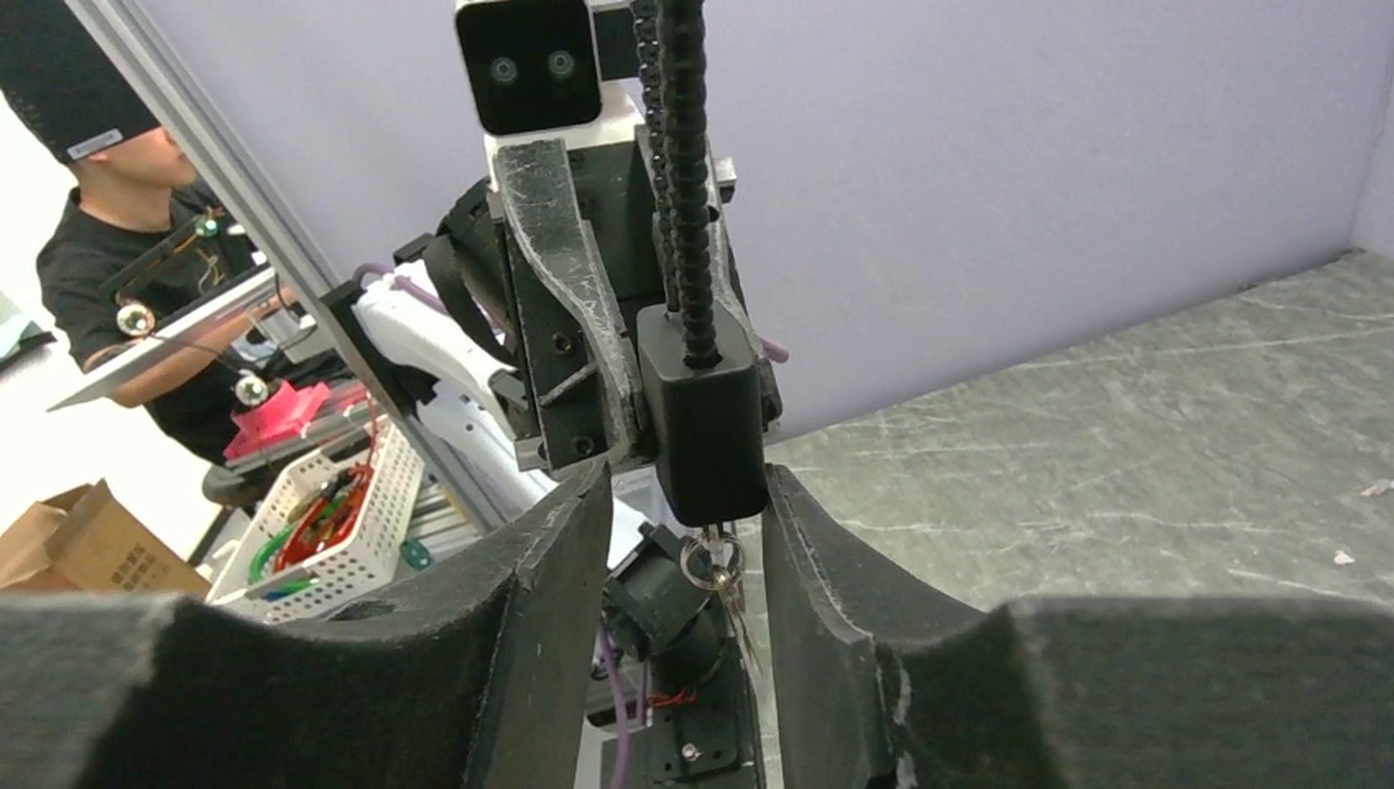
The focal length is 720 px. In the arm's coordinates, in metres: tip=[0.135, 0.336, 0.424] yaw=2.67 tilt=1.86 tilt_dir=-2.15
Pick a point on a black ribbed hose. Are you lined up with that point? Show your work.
Black ribbed hose: pixel (684, 107)
Spot straight below the gripper: (682, 480)
Offset right in the image ≈ 0.029 m
Offset up in the image ≈ -0.021 m (as if seen from straight overhead; perspective puts the point's pixel above the landing spot)
Image right, in the arm's axes = (cos(yaw), sin(yaw)) = (cos(2.67), sin(2.67)) = (-0.891, 0.454)
Image up, in the arm's axes = (-sin(yaw), cos(yaw)) = (-0.454, -0.891)
Move = offset right × image right + offset up × image up = 0.029 × (-0.891, 0.454) + (-0.021) × (-0.454, -0.891) = (-0.016, 0.032) m
Target = tip + move = (0.135, 0.336) + (-0.016, 0.032) = (0.119, 0.368) m
Length of the move = √((-0.016)² + 0.032²) = 0.036 m
Lined up (within 0.02 m)? 0.036 ≥ 0.02, so no
